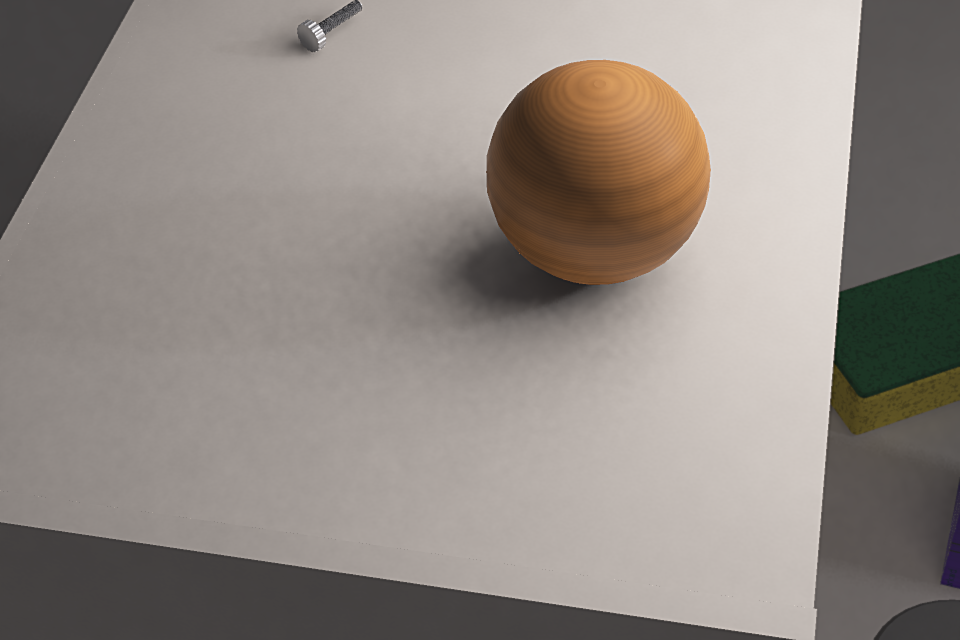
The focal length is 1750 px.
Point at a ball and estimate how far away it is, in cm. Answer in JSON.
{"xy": [598, 172], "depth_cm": 31.4}
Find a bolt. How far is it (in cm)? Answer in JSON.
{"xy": [318, 31], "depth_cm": 39.4}
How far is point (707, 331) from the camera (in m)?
0.335
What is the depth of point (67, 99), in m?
1.065
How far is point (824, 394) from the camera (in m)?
0.323
